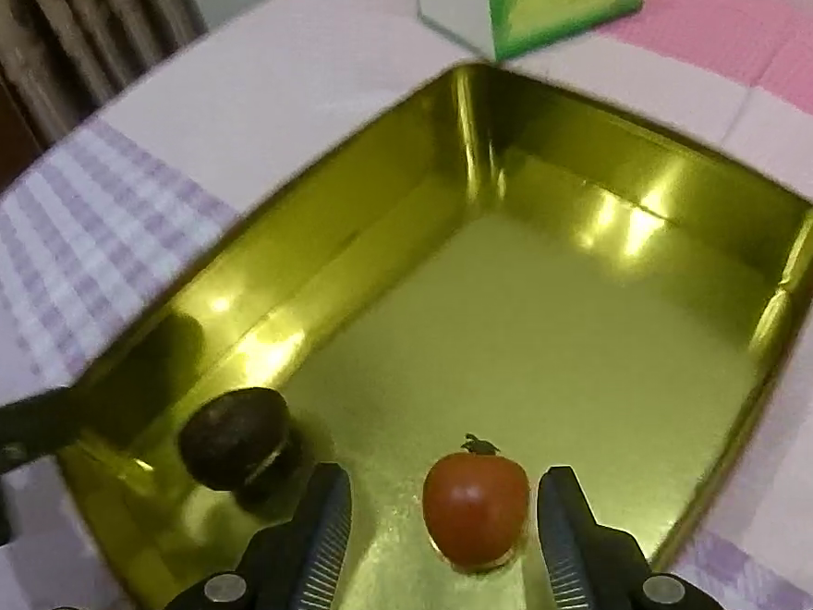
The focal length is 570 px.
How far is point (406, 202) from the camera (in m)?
0.257
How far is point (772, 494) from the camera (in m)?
0.163
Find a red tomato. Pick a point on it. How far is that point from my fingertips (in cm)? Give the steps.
Where the fingertips would meet: at (444, 488), depth ≈ 12.9 cm
Red tomato: at (476, 493), depth ≈ 15.2 cm
Forward = object depth - fingertip depth = 15.2 - 12.9 = 2.3 cm
Right of the fingertips ≈ 0.9 cm
Down from the fingertips ≈ 0.8 cm
Total distance = √(forward² + right² + down²) = √(2.3² + 0.9² + 0.8²) = 2.6 cm
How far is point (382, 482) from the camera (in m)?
0.189
